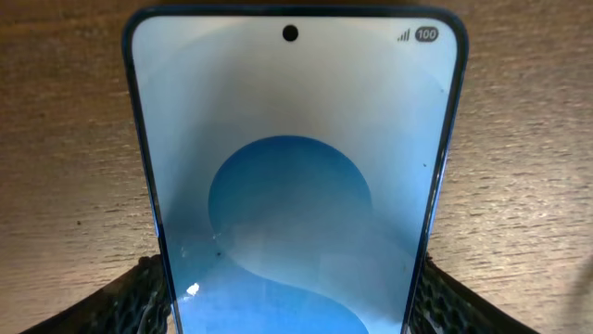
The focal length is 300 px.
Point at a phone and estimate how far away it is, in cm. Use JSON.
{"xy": [295, 97], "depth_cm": 6.9}
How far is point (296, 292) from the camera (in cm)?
8.8
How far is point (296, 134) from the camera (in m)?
0.072
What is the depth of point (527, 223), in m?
0.092
